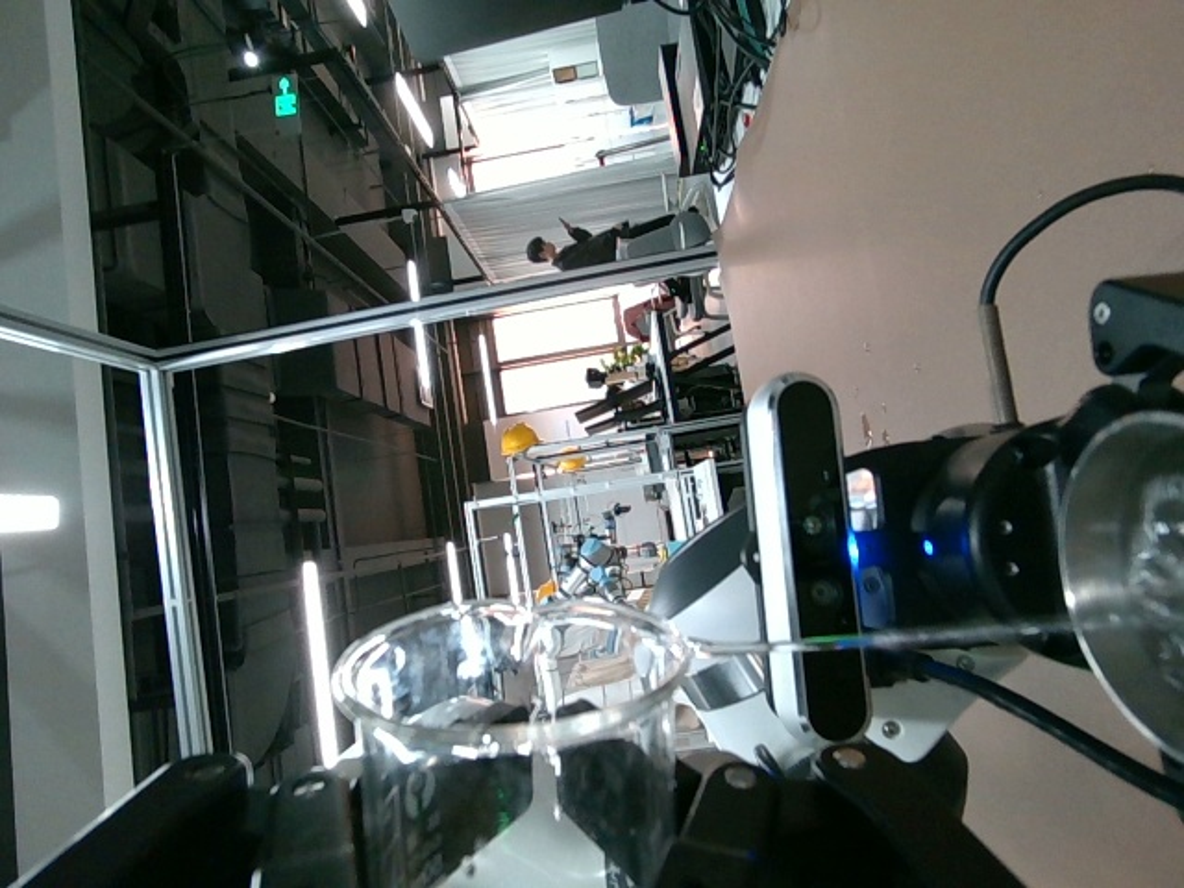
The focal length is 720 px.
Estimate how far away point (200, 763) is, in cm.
10.2
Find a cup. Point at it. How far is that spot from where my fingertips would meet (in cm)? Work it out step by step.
Where the fingertips would meet: pixel (548, 707), depth ≈ 16.4 cm
Cup: pixel (515, 726), depth ≈ 9.7 cm
Forward = object depth - fingertip depth = 9.7 - 16.4 = -6.7 cm
Right of the fingertips ≈ 0.0 cm
Down from the fingertips ≈ -2.2 cm
Total distance = √(forward² + right² + down²) = √((-6.7)² + 0.0² + (-2.2)²) = 7.1 cm
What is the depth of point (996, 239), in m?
0.42
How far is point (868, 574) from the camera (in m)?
0.19
